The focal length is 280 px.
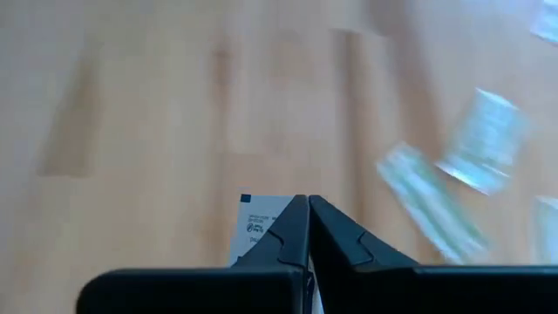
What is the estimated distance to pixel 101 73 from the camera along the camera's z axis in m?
0.209

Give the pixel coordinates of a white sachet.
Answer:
[255,228]

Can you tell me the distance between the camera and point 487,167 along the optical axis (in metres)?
0.228

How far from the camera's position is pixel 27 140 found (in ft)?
0.626

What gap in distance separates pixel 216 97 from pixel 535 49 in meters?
0.299

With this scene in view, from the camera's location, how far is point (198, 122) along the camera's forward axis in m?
0.209

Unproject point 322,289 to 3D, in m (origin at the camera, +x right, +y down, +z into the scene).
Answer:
(0.012, 0.040, 0.085)

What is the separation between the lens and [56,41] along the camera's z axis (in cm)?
21.1

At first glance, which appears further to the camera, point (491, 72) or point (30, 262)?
point (491, 72)

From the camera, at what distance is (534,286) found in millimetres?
35

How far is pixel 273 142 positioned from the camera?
21.2cm

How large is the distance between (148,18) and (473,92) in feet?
0.918

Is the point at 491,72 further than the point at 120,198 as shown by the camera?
Yes

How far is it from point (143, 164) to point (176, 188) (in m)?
0.029

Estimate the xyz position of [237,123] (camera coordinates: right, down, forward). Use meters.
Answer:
(-0.035, -0.025, 0.212)

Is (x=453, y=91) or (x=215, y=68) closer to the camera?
(x=215, y=68)

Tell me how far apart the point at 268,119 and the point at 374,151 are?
86mm

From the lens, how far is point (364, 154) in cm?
21.8
